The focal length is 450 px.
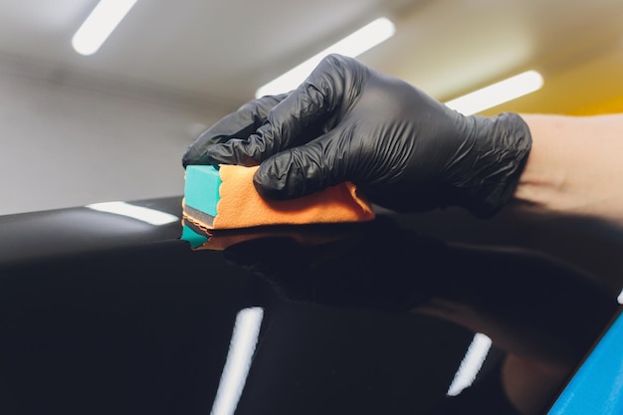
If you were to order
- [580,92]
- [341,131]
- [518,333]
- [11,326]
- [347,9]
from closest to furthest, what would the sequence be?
1. [11,326]
2. [518,333]
3. [341,131]
4. [347,9]
5. [580,92]

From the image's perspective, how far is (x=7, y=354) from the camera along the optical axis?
26 centimetres

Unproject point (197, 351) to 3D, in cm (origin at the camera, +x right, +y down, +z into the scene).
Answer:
(-7, 9, 28)

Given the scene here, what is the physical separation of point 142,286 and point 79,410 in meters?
0.14

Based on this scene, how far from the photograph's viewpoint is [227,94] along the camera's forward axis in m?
3.87

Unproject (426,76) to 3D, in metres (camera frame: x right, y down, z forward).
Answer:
(0.93, -1.06, 3.65)

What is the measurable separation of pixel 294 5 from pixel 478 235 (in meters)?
2.41

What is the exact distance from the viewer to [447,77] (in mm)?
3645

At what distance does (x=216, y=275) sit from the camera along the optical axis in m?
0.39

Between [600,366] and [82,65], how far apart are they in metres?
3.47

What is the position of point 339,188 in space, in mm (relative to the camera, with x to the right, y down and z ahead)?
(39, -26, 620)

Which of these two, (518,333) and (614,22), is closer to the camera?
(518,333)

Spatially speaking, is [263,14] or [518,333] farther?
[263,14]

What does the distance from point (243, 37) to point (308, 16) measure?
0.47 m

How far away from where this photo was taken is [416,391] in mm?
272

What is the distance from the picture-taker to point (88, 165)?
11.0ft

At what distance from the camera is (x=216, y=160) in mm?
583

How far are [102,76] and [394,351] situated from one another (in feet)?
11.7

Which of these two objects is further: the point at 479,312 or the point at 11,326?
the point at 479,312

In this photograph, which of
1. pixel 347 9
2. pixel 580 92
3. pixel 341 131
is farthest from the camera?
pixel 580 92

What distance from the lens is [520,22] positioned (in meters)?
2.82

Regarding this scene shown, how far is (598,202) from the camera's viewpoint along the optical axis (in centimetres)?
66

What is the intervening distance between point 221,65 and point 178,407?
3.36m
